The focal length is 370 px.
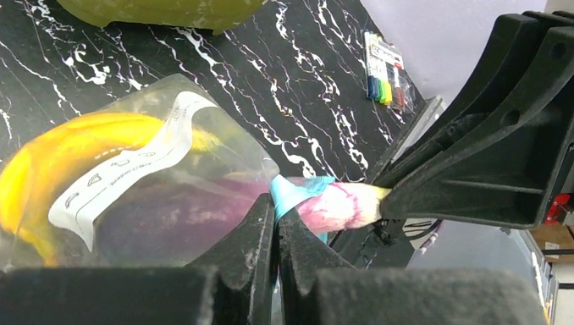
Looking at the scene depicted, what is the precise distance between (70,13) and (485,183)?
1.325ft

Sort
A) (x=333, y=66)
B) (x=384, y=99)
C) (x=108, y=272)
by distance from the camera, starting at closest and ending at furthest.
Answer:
(x=108, y=272) → (x=333, y=66) → (x=384, y=99)

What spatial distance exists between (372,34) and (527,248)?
2.082 feet

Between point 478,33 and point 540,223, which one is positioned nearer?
point 540,223

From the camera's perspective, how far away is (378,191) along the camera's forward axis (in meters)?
0.206

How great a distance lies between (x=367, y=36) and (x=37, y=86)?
21.39 inches

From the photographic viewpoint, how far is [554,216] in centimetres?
19.0

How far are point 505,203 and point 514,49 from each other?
0.266ft

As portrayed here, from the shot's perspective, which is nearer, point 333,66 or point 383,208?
point 383,208

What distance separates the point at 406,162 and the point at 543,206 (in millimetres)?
70

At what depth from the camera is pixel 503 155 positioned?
0.612ft

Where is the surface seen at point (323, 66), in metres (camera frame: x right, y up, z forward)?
(0.059, 0.155, 0.590)

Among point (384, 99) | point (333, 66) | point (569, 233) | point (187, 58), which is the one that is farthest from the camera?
point (569, 233)

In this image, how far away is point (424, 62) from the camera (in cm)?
75.6

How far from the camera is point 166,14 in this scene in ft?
1.245

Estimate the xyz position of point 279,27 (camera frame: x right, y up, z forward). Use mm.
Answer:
(-11, 205, 552)

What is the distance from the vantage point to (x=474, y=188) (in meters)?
0.199

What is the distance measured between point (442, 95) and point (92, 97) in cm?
68.5

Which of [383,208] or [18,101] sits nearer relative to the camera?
[383,208]

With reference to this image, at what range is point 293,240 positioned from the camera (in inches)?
3.78

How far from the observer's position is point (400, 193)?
19.9cm

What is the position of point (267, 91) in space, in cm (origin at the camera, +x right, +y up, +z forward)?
(-2.6, 9.7, 50.3)

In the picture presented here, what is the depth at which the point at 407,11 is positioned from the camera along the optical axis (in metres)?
0.711
